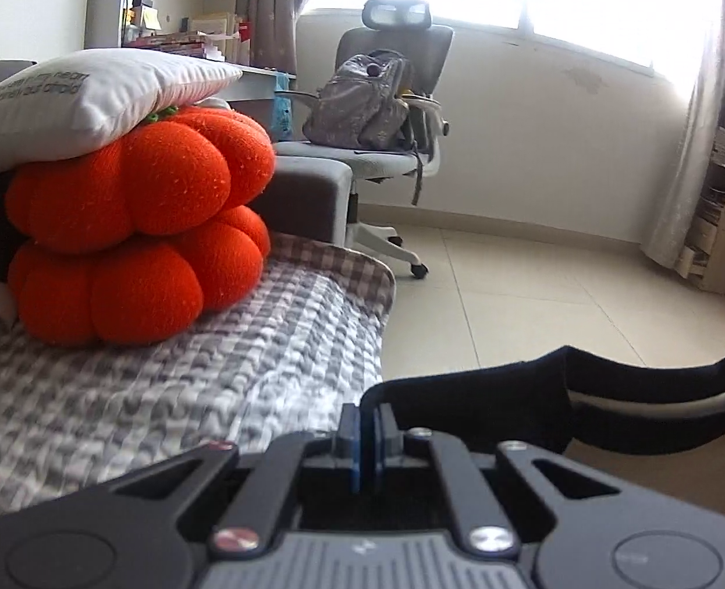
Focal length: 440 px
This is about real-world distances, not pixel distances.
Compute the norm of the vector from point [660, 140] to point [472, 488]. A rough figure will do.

262 cm

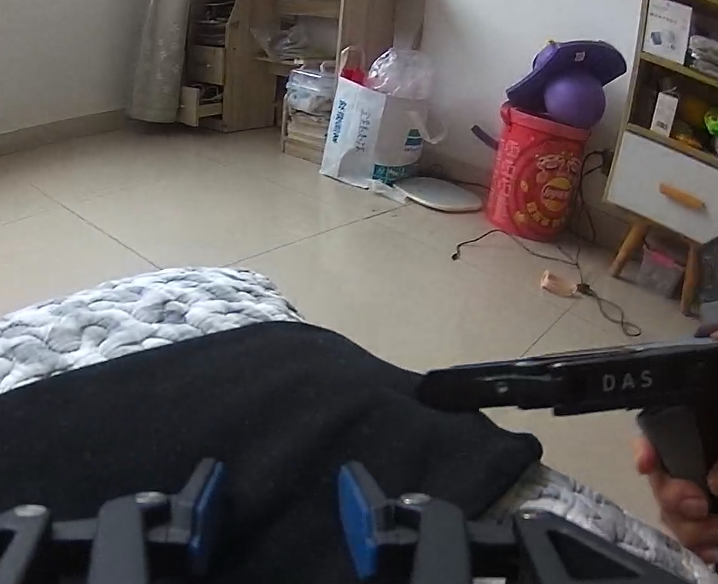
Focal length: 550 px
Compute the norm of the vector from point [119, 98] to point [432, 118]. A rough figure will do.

132 cm

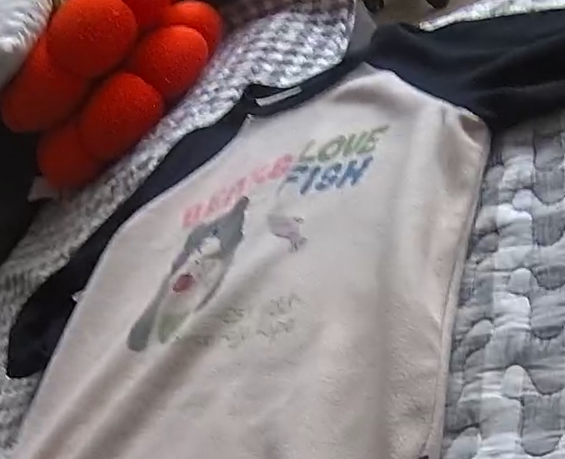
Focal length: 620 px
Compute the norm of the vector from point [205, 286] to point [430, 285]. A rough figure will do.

19 cm

